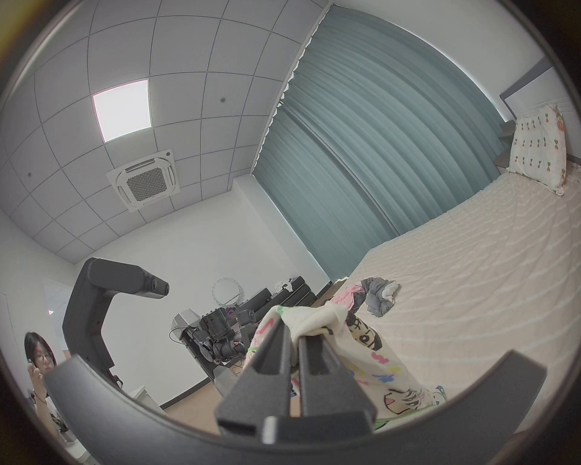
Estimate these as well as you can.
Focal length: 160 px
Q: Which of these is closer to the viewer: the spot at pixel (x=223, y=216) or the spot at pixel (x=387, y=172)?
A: The spot at pixel (x=387, y=172)
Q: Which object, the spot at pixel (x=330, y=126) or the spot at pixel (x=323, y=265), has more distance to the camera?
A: The spot at pixel (x=323, y=265)
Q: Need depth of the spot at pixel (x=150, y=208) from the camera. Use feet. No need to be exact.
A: 7ft
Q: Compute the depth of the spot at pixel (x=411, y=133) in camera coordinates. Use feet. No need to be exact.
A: 4ft
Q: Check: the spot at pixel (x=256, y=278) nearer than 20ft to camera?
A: Yes
